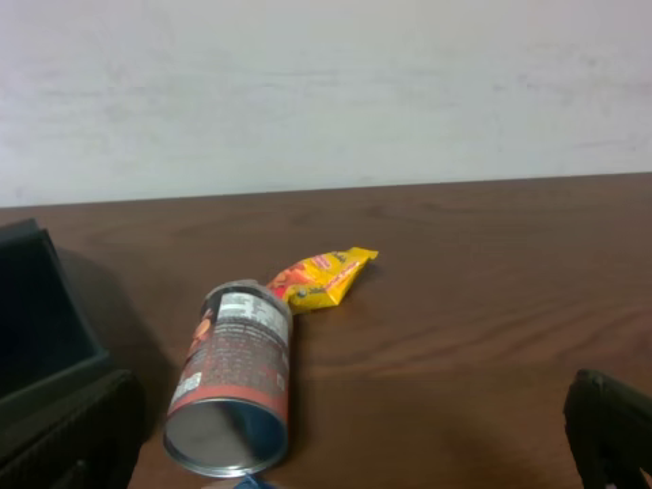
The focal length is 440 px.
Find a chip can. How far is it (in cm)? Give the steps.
Location: (224, 432)
Endpoints: (180, 377), (288, 380)
Apparent size = √((288 − 180)² + (380 − 377)²) = 108 px
Actual size ≈ 5.9 cm
Distance from the camera = focal length × actual size / apparent size = 440 × 5.9 / 108 = 24.0 cm
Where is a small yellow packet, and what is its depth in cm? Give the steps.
Location: (313, 284)
Endpoints: (318, 255), (331, 306)
Apparent size = √((331 − 318)² + (306 − 255)²) = 53 px
Actual size ≈ 4.9 cm
Distance from the camera = focal length × actual size / apparent size = 440 × 4.9 / 53 = 40.7 cm
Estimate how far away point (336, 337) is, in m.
0.355
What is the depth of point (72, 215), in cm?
55.4
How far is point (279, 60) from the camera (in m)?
0.519
